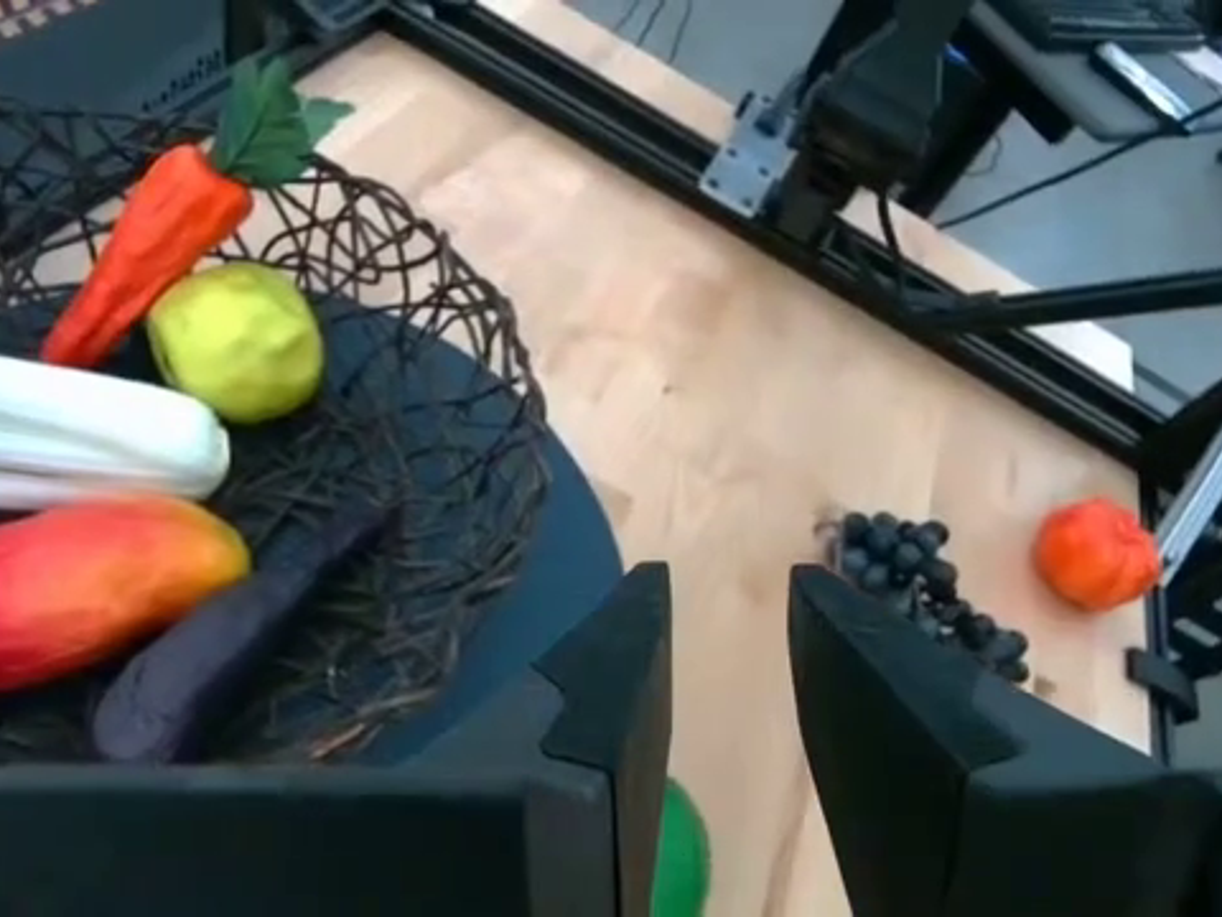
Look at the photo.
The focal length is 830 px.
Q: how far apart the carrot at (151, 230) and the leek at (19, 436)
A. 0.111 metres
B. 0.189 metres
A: A. 0.111 metres
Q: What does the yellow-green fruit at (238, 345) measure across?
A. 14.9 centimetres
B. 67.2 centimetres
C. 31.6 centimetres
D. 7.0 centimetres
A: D. 7.0 centimetres
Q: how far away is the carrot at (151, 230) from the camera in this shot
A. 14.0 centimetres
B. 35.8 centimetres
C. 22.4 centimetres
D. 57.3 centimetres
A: B. 35.8 centimetres
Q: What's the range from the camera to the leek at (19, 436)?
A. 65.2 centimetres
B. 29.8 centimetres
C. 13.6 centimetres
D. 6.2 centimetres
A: B. 29.8 centimetres
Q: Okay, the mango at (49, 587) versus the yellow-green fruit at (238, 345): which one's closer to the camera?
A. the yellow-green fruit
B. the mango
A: B. the mango
